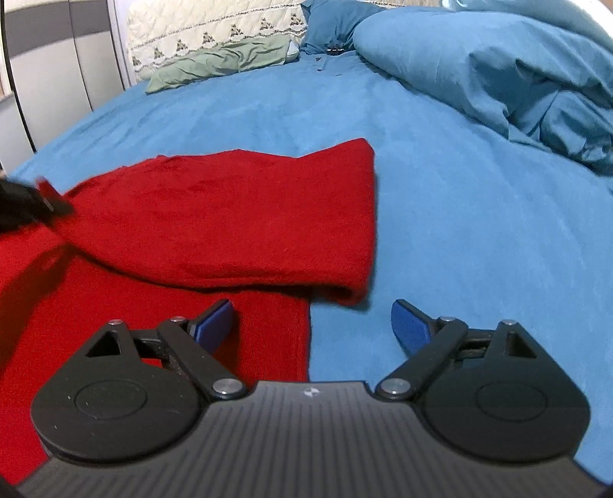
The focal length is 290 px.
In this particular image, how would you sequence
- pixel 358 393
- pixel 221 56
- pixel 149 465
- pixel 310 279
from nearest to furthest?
pixel 149 465 < pixel 358 393 < pixel 310 279 < pixel 221 56

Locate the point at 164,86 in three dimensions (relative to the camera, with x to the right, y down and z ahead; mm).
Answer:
(-615, -696, 905)

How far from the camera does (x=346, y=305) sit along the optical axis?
6.32 inches

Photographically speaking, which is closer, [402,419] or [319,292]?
[402,419]

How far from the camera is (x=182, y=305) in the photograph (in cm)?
15.9

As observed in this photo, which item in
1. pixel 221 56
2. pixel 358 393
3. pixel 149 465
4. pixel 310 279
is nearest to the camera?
pixel 149 465

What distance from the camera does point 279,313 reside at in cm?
15.3

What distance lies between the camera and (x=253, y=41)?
90.9cm

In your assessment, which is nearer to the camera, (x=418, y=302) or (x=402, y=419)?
(x=402, y=419)

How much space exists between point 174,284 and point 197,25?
62.55 inches

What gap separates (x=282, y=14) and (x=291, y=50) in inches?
20.07

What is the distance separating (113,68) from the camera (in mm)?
1007

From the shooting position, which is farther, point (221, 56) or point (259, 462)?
point (221, 56)

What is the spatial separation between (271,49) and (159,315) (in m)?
1.13

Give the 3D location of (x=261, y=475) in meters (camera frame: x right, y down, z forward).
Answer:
(-0.009, 0.039, 0.039)

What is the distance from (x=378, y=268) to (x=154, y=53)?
1.64 meters

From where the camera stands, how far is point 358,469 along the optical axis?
0.04 meters

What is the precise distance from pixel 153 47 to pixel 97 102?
0.44m

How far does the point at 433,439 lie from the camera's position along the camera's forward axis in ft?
0.15

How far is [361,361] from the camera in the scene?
0.14 metres

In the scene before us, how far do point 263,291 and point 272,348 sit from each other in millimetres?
35

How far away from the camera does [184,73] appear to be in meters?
0.92

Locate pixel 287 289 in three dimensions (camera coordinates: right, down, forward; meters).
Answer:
(-0.014, 0.020, 0.161)
